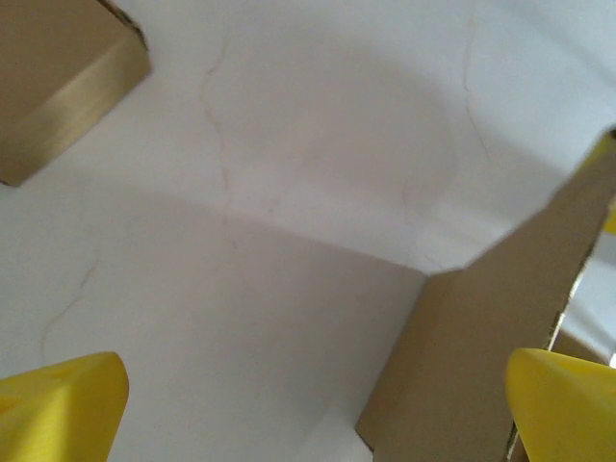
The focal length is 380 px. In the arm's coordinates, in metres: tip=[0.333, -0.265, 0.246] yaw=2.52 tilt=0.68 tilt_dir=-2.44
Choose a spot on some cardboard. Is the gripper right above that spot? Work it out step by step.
Cardboard: pixel (73, 55)
Where the gripper would land: (262, 329)
Error right in the image ~ -0.142 m
Error up in the image ~ 0.196 m
Image right, in the arm's axes = (cos(yaw), sin(yaw)) = (cos(2.52), sin(2.52)) = (-0.813, 0.582)
Image up, in the arm's axes = (-sin(yaw), cos(yaw)) = (-0.582, -0.813)
Move = error right * image right + error up * image up = -0.142 * (-0.813, 0.582) + 0.196 * (-0.582, -0.813) = (0.001, -0.242) m
Goal = tip + move = (0.333, -0.265) + (0.001, -0.242) = (0.334, -0.507) m
Distance to move = sqrt(0.001**2 + (-0.242)**2) = 0.242 m
Lined up (within 0.02 m)? 0.242 >= 0.02, so no
